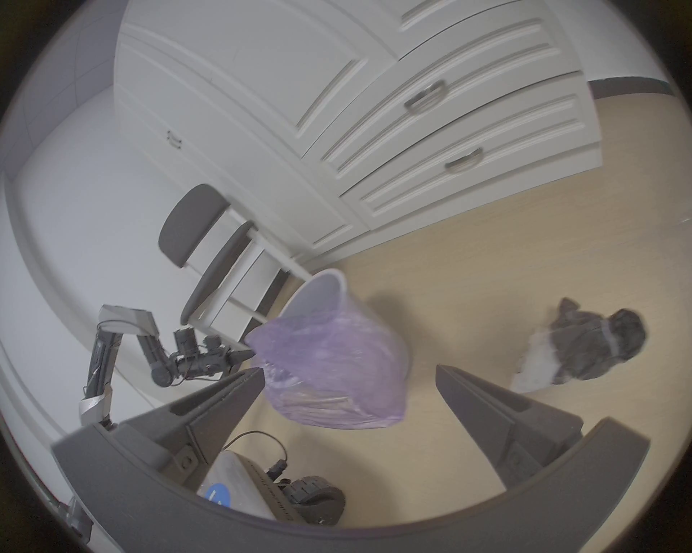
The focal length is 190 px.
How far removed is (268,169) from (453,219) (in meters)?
0.676

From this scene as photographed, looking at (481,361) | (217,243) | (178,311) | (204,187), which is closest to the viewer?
(481,361)

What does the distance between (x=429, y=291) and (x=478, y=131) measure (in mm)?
414

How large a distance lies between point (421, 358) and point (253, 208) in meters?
0.930

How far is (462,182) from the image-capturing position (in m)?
0.430

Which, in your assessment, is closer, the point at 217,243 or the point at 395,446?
the point at 395,446

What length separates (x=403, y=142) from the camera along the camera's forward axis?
1.325ft

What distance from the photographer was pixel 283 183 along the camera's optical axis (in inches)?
25.71

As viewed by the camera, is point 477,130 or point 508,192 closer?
point 477,130

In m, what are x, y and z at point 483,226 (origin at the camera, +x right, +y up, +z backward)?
(0.373, 0.136, -0.427)

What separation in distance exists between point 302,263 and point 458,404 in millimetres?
1109

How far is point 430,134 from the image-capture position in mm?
363

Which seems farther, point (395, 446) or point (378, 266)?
point (378, 266)

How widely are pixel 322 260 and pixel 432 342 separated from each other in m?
0.773

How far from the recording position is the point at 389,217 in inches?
24.85

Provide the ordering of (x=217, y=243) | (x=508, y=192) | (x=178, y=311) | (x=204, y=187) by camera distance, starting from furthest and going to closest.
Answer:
(x=217, y=243) > (x=178, y=311) > (x=204, y=187) > (x=508, y=192)

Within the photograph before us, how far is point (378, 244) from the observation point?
776mm

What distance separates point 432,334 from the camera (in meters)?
0.374

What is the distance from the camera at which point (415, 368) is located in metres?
0.354

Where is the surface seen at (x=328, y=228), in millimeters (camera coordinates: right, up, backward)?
(-75, 210, -788)

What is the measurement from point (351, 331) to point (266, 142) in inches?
25.73

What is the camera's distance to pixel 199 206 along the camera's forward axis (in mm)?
673

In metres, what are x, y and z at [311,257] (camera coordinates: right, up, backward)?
(-0.192, 0.107, -1.031)
